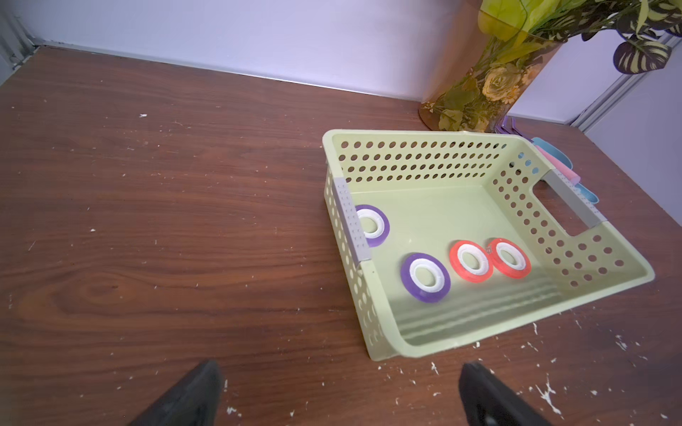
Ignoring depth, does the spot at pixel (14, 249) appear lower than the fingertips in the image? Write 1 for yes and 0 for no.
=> 0.
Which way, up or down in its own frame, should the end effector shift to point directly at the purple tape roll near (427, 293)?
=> Down.
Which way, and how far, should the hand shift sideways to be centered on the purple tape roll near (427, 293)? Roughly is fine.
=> Right 0.09 meters.
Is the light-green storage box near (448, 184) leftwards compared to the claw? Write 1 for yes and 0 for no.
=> 0
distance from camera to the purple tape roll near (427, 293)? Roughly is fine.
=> About 0.25 meters.
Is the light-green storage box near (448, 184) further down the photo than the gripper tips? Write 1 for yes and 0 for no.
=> 0.
